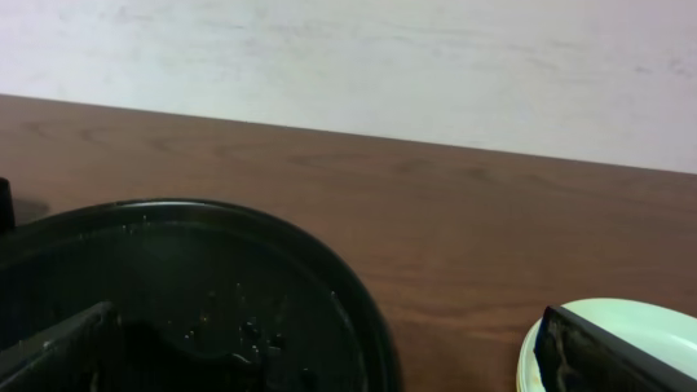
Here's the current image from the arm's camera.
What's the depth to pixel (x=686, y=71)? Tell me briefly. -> Pixel (x=686, y=71) sits about 525 mm away.
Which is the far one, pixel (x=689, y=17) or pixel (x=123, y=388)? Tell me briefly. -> The more distant is pixel (x=689, y=17).
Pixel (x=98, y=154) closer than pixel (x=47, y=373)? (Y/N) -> N.
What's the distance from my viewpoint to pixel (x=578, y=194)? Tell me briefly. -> It's about 511 mm away.
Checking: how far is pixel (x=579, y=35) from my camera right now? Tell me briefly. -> I'd say 514 mm.
